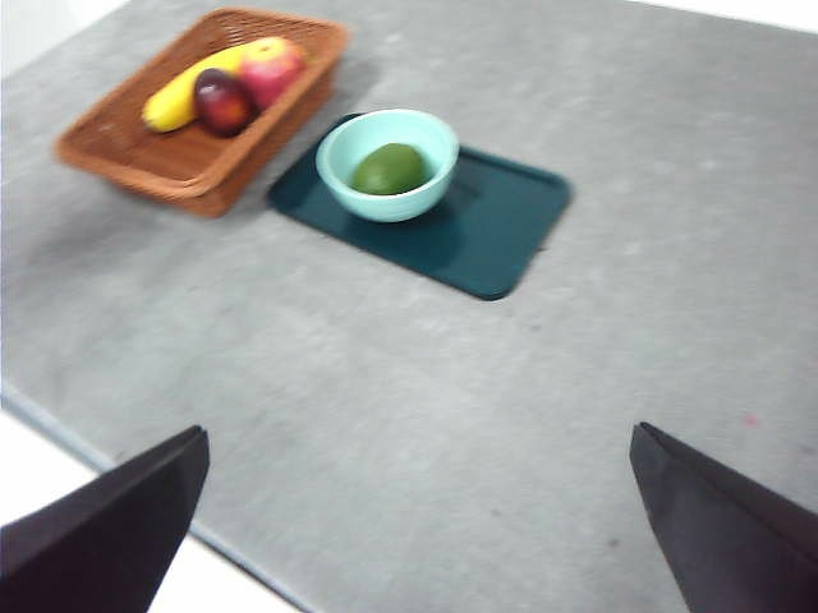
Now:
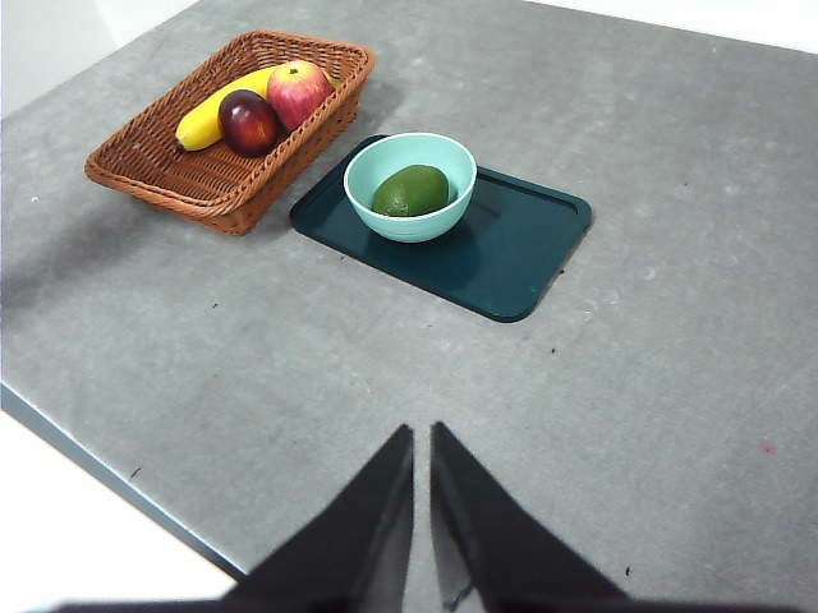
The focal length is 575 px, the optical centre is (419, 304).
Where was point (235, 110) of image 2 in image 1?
[206, 89]
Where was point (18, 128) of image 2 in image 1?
out of view
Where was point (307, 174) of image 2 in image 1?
[284, 154]
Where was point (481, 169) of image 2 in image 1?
[461, 147]
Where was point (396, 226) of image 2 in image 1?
[376, 205]
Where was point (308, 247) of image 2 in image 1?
[287, 227]
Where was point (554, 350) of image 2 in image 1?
[536, 327]
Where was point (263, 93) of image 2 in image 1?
[235, 72]
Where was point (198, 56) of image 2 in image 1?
[167, 35]
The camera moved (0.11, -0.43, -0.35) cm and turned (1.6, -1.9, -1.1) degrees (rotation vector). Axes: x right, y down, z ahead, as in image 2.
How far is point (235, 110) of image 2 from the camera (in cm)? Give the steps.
Match in image 1: (206, 89)
Lens distortion: small
Corrected for the turn = (206, 89) rotated by (-1.6, 1.9, 1.1) degrees = (233, 106)
Parallax in y = 106 - 110 = -4 px, too small to triangulate
Estimated depth ≈ 59.9 cm
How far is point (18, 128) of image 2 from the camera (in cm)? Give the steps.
Match in image 1: out of view, so can't triangulate
Estimated depth ≈ 74.0 cm
